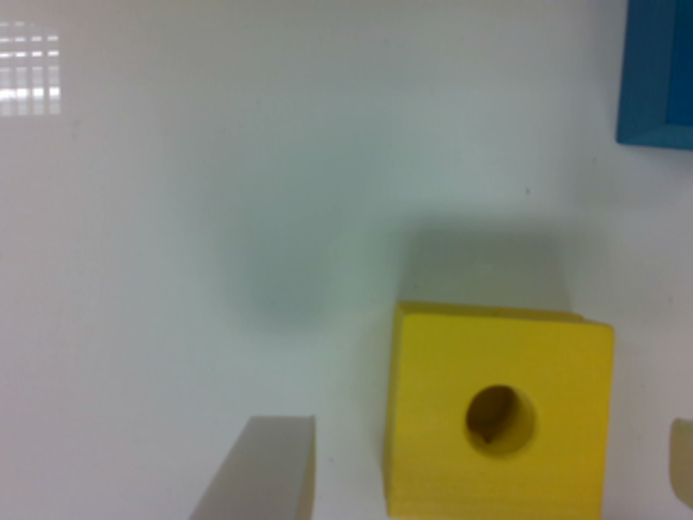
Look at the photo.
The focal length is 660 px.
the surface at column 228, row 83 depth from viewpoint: 7 inches.
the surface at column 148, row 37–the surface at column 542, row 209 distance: 5 inches.
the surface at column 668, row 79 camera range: 6 inches.
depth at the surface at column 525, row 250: 7 inches.
